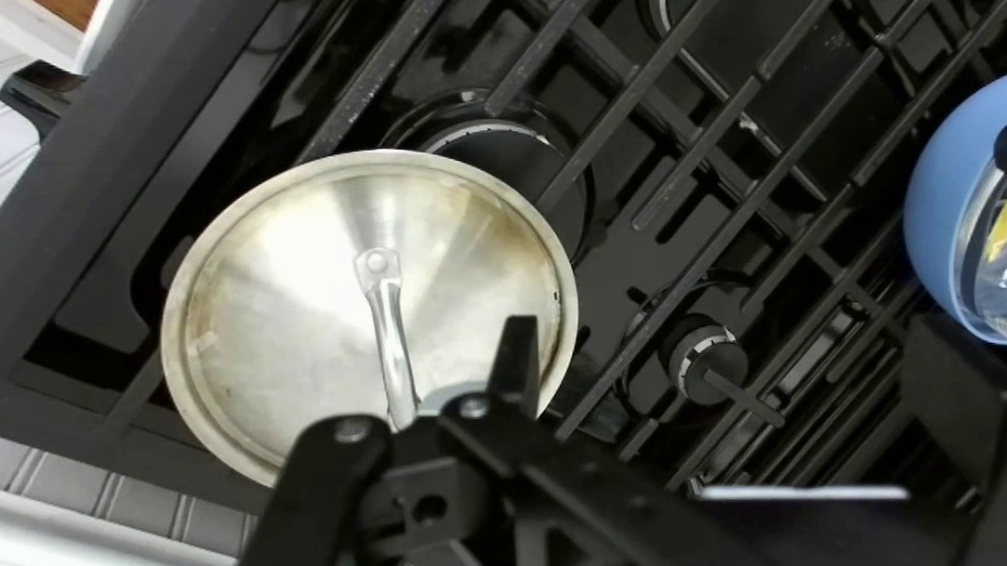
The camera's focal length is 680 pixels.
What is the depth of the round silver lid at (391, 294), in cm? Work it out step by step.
Actual size ≈ 18.4 cm
Edge pixels: (163, 358), (560, 247)
Size in pixels = √((560 - 163)² + (358 - 247)²) = 412 px
Distance = focal length · actual size / size in pixels = 680 · 18.4 / 412 = 30.4 cm
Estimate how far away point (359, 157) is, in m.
0.294
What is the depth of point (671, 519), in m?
0.082
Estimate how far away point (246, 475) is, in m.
0.332
